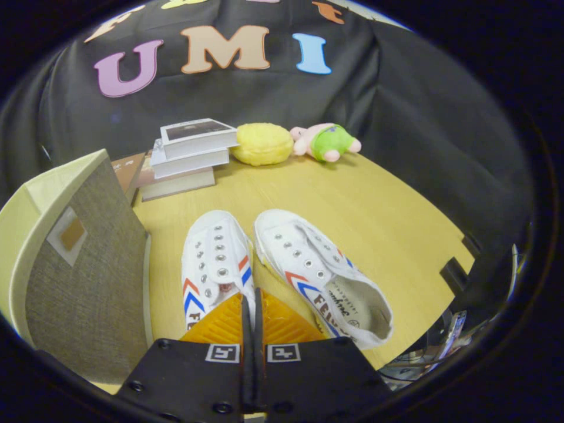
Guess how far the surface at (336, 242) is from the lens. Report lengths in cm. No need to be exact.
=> I'd say 29 cm.
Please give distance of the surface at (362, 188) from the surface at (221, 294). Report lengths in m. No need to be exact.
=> ~0.38 m
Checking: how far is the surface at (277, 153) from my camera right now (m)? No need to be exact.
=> 0.44 m, roughly.
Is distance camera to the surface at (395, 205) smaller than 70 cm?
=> Yes.
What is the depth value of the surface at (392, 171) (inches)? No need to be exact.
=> The depth is 34 in.
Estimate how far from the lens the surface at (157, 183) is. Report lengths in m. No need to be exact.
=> 0.32 m or so.
